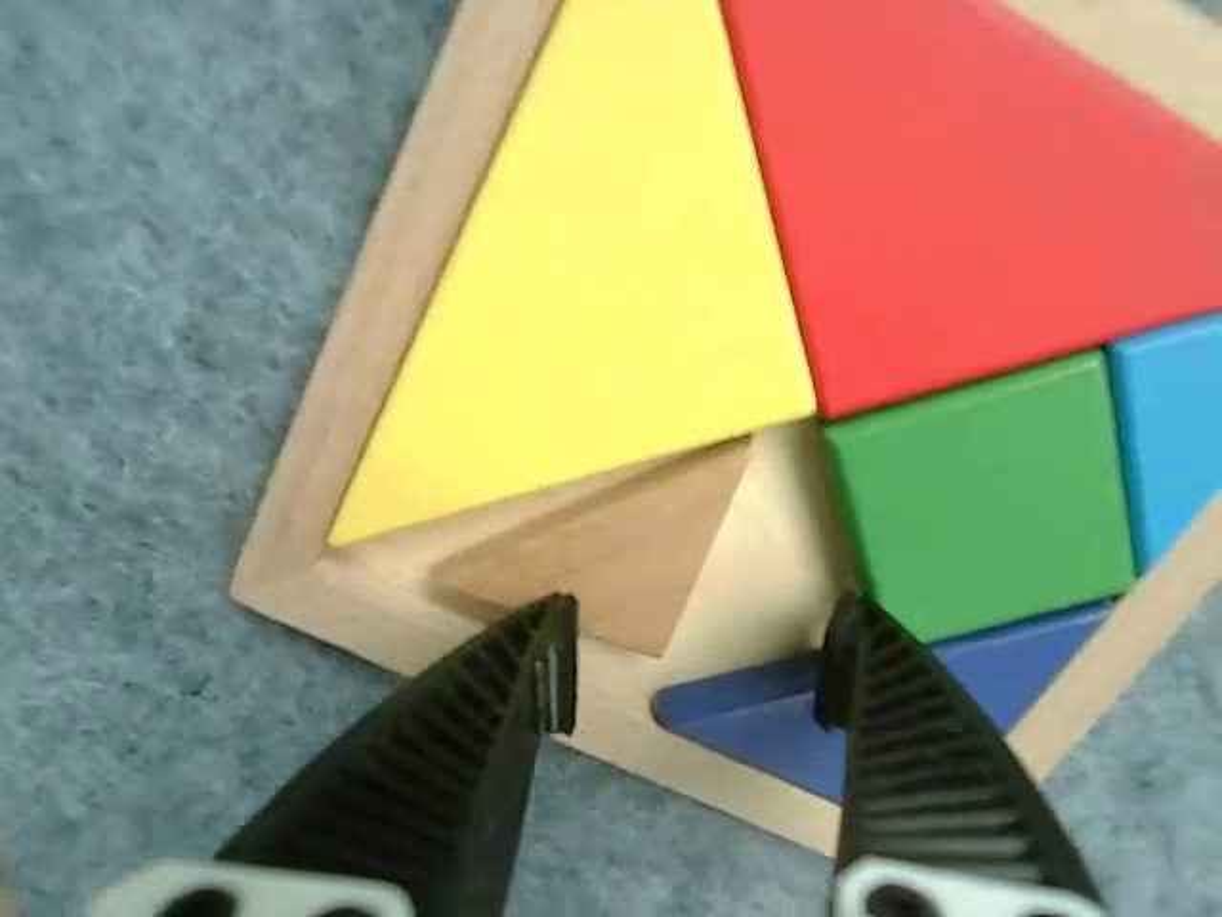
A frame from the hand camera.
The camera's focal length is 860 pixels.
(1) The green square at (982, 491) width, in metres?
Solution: 0.033 metres or so.
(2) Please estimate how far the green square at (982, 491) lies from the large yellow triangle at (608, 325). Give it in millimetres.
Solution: Approximately 52 millimetres.
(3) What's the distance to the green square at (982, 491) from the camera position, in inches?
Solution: I'd estimate 4.3 inches.
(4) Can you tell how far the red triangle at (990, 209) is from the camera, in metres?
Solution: The depth is 0.098 metres.
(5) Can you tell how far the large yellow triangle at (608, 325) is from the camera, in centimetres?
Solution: About 10.4 centimetres from the camera.
